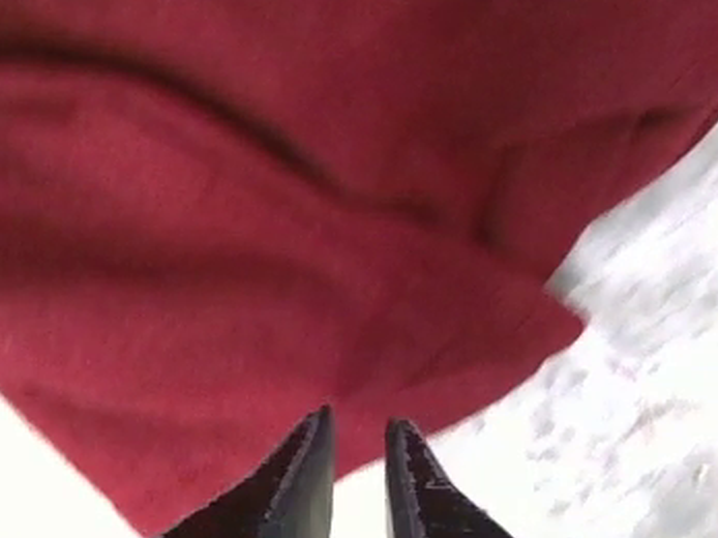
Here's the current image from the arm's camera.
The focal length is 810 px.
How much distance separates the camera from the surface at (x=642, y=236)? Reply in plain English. The camera sees the surface at (x=642, y=236) at a depth of 6.5 in.
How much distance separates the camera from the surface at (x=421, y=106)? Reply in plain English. The camera sees the surface at (x=421, y=106) at a depth of 5.9 in.
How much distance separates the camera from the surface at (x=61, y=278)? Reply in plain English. The camera sees the surface at (x=61, y=278) at a depth of 6.0 in.
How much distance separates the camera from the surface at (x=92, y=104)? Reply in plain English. The camera sees the surface at (x=92, y=104) at a depth of 5.7 in.
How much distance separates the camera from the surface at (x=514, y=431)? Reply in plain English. The camera sees the surface at (x=514, y=431) at a depth of 7.4 in.
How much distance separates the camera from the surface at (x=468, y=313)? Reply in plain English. The camera sees the surface at (x=468, y=313) at a depth of 6.6 in.
